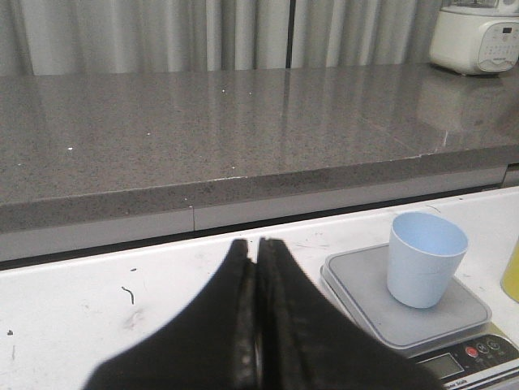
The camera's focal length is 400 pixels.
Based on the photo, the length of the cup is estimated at 102 millimetres.
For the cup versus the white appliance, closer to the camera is the cup.
